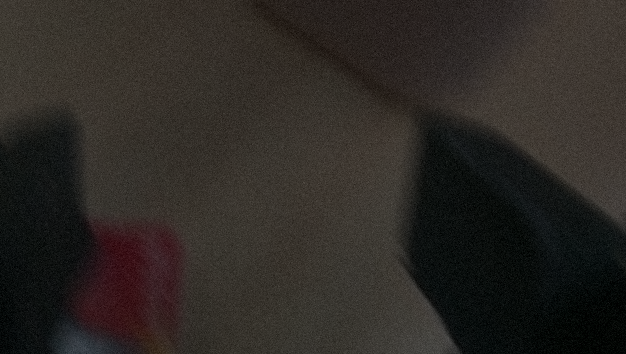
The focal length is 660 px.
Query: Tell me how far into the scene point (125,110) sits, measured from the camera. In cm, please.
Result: 21.5 centimetres
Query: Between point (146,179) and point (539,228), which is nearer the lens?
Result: point (539,228)
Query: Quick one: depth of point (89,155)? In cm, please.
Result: 20.6 centimetres
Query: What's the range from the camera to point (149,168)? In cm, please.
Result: 20.8 centimetres
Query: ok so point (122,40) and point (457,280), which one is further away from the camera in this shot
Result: point (122,40)
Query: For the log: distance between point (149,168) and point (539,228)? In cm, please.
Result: 15.1 centimetres
